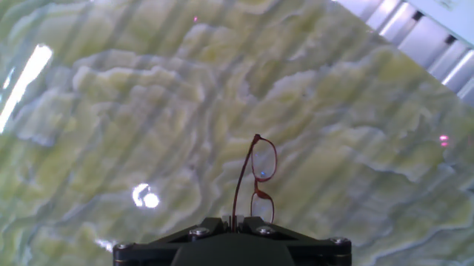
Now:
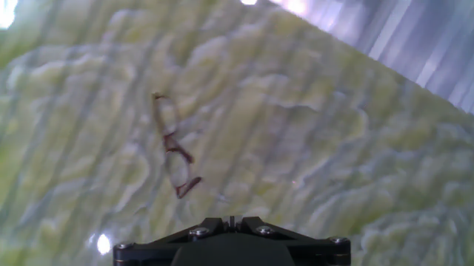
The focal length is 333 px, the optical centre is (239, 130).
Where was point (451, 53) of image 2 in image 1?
out of view
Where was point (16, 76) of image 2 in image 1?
[81, 76]
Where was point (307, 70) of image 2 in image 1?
[409, 130]
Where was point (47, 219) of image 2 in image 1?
[89, 222]
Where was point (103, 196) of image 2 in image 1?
[147, 214]
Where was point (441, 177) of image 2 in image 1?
out of view
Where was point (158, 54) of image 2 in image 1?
[234, 79]
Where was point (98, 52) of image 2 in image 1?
[169, 66]
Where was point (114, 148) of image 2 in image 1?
[167, 170]
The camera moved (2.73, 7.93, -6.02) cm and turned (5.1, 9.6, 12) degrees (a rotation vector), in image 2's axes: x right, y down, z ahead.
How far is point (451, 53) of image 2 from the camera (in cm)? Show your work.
In image 1: out of view, so can't triangulate
Estimated depth ≈ 45.9 cm
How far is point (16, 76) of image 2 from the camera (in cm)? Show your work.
In image 1: (81, 76)
Lens distortion: small
Corrected for the turn = (81, 76) rotated by (-5.1, -9.6, -12) degrees = (2, 145)
Disparity in y = 145 - 76 = 69 px
Pixels from centre = 145 - 130 = 15 px
Depth = (focal length · move down - pixels from centre · move ahead) / disparity = (333 · 7.93 - 15 · (-6.02)) / 69 = (2640.69 - (-90.3)) / 69 = 2730.99 / 69 = 39.6 cm
